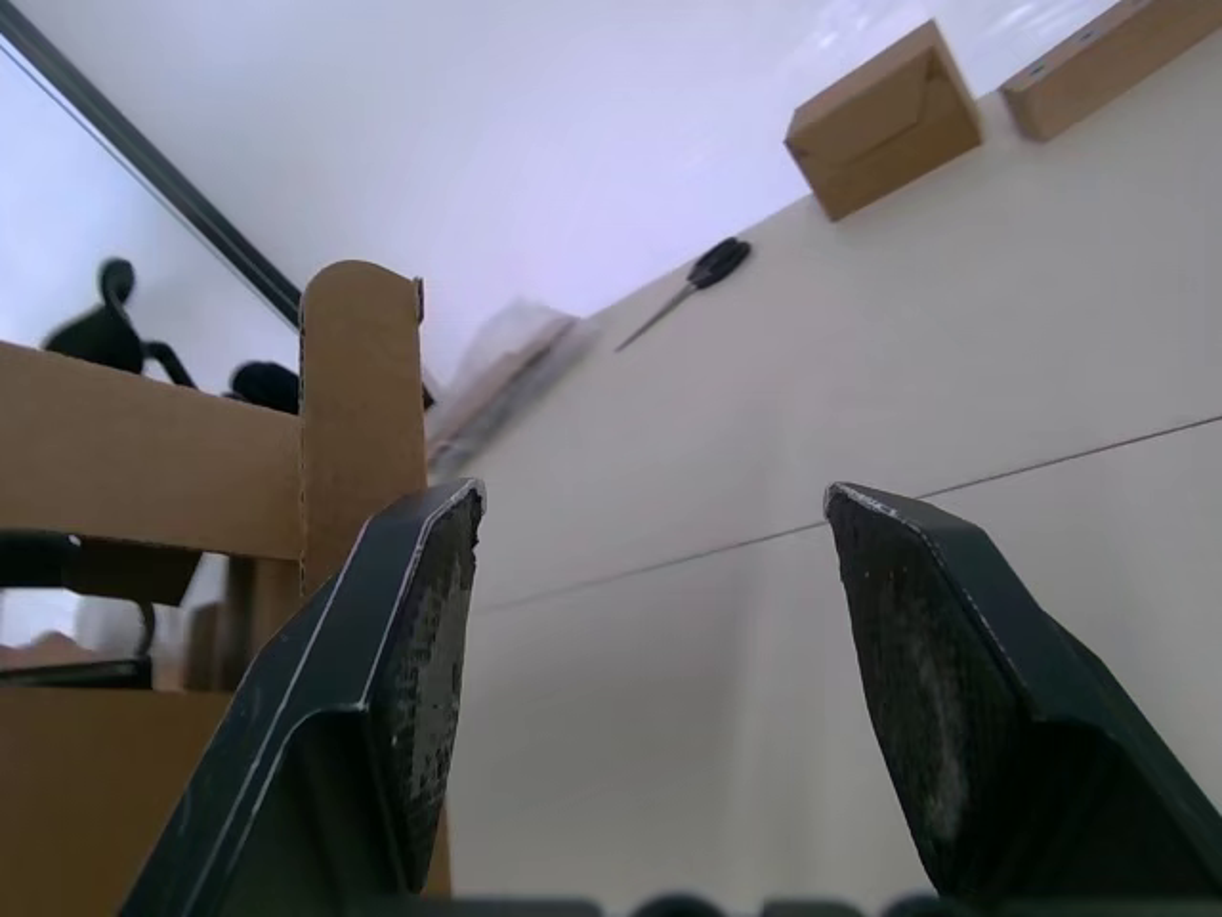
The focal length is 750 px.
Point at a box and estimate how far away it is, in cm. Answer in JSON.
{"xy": [902, 115], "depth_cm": 46.6}
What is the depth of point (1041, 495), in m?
0.226
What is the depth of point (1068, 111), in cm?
39.6
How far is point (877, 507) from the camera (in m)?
0.086
